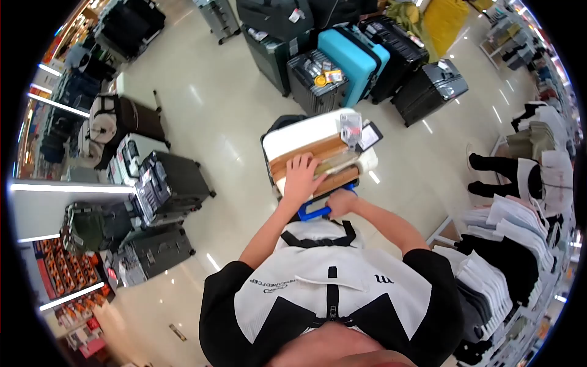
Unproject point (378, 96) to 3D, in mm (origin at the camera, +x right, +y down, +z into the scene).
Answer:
(743, -878, 1543)

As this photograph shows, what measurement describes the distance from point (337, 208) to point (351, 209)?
0.178 feet

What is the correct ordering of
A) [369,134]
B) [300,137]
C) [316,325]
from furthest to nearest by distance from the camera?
[300,137] → [369,134] → [316,325]

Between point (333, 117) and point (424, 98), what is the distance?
3.499ft

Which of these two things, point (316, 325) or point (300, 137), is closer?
point (316, 325)

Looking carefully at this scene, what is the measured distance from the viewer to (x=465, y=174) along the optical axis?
155.6 centimetres

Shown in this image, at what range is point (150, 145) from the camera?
4.348 feet

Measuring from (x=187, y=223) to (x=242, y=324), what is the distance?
193.0 centimetres

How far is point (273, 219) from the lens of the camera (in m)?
0.482

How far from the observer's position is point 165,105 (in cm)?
365.3

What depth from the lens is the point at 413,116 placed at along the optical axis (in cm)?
141.0

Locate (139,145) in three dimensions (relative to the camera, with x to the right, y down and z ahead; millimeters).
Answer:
(-1435, -382, 1179)

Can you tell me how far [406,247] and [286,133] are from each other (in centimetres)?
48.5

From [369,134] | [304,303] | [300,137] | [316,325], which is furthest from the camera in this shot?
[300,137]

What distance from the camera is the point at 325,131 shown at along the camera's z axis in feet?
1.911

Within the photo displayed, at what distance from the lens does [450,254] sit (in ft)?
2.898

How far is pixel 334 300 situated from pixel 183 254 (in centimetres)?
189.9

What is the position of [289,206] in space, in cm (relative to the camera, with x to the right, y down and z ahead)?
(-3.2, 5.0, 50.0)

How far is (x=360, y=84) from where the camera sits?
3.528 ft

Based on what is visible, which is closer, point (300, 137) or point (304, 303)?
point (304, 303)

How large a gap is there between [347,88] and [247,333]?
1.312 meters

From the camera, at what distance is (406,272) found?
0.266 m
